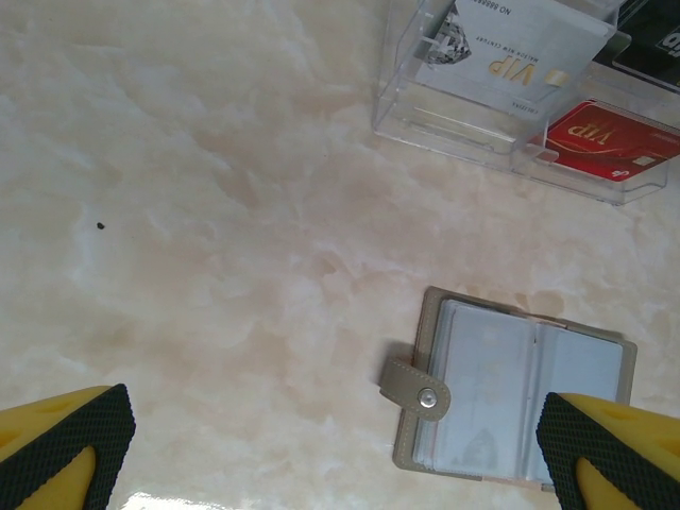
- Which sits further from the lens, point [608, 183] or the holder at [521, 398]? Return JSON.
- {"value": "point [608, 183]"}
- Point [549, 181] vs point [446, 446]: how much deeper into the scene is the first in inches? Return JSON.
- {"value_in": 2}
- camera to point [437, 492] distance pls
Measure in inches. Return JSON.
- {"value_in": 9}
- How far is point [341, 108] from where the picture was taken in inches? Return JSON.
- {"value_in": 10}
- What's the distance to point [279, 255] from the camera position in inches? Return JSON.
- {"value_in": 9}
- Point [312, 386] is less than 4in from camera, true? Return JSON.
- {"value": false}
